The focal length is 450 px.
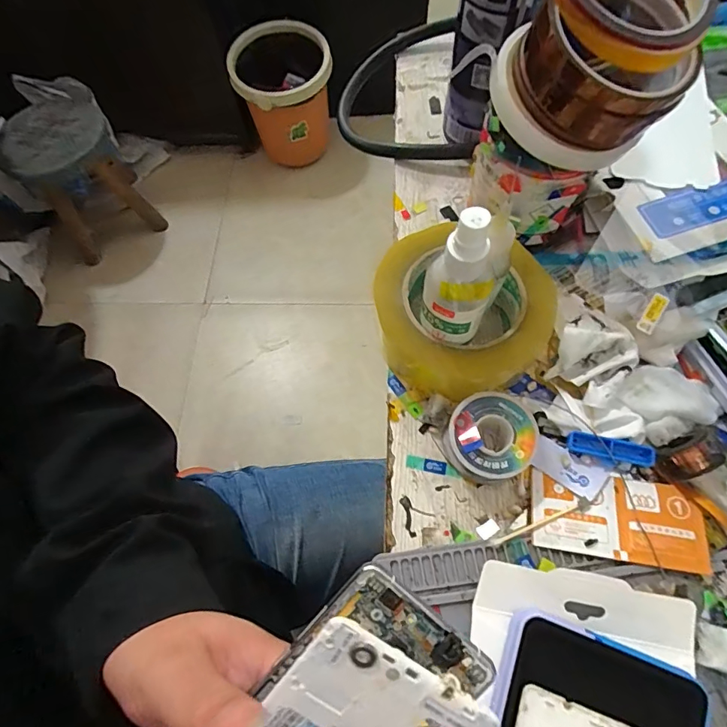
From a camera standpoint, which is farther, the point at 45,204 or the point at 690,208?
the point at 45,204

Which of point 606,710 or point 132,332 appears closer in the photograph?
point 606,710

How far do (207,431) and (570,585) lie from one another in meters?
0.99

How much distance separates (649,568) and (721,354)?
0.472 ft

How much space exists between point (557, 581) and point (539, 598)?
14mm

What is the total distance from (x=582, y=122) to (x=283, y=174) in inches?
53.41

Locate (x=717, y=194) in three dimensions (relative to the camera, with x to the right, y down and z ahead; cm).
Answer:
(25.2, -12.0, 31.8)

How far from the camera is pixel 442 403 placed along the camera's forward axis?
0.31 metres

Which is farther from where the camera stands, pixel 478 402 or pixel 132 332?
pixel 132 332

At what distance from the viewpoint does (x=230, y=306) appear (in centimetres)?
124.6

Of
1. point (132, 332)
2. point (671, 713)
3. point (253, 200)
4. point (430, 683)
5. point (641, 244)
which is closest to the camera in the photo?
point (430, 683)

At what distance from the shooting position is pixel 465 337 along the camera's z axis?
28.8cm

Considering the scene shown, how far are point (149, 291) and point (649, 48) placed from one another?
1276 millimetres

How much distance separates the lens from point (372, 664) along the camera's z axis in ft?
0.48

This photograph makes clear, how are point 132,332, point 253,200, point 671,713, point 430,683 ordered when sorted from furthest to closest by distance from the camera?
point 253,200 > point 132,332 > point 671,713 > point 430,683

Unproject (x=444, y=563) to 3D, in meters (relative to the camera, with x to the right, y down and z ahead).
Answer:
(0.050, 0.123, 0.275)

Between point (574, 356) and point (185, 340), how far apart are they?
3.664 feet

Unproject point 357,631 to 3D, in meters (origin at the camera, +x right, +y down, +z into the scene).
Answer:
(-0.002, 0.089, 0.148)

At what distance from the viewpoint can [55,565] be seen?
0.22m

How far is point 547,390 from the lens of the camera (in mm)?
323

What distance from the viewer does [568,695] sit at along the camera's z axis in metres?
0.23

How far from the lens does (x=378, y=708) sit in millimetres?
151

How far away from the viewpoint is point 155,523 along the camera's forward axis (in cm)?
24.3
